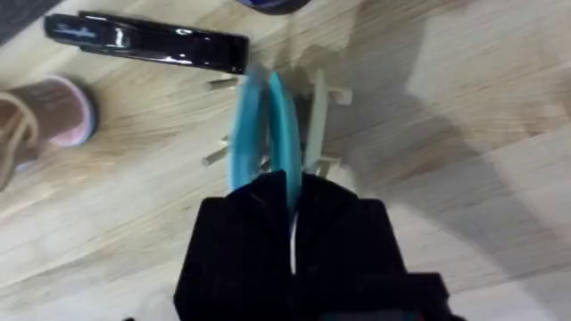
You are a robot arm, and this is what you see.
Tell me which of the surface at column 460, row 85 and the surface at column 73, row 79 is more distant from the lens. surface at column 73, row 79
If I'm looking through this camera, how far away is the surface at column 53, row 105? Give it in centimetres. 33.1
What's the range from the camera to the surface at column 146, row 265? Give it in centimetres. 41.9
